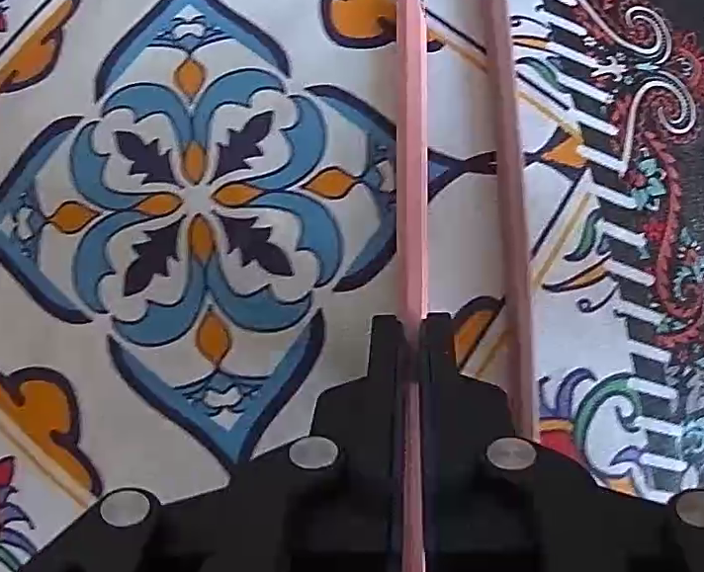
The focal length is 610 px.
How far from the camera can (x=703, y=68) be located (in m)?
0.153

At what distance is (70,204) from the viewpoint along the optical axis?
0.438ft

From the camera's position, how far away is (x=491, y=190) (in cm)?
14.2

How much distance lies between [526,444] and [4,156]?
13.4 cm

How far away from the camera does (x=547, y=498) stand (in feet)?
0.241

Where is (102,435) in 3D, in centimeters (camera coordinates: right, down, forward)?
(-5.7, 3.6, 12.8)

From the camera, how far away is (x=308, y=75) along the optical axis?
142mm

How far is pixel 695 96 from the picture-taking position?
0.497 feet

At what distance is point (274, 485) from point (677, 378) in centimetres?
11.1

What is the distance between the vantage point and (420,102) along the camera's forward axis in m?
0.142

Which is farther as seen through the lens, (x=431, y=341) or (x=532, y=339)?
(x=532, y=339)

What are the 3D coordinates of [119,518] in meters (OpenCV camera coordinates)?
(-0.031, 0.032, 0.074)

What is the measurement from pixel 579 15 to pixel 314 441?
0.449 ft

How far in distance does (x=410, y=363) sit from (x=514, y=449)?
3.9cm

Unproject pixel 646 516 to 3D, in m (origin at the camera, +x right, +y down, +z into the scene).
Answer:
(0.038, 0.032, 0.070)

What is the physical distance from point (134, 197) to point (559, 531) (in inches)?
4.46

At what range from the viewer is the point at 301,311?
135 mm

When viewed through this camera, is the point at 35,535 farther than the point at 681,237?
No

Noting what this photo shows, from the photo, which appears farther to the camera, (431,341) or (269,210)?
(269,210)

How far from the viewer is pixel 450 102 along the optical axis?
0.144 m

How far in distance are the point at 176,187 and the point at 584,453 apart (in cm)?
11.5
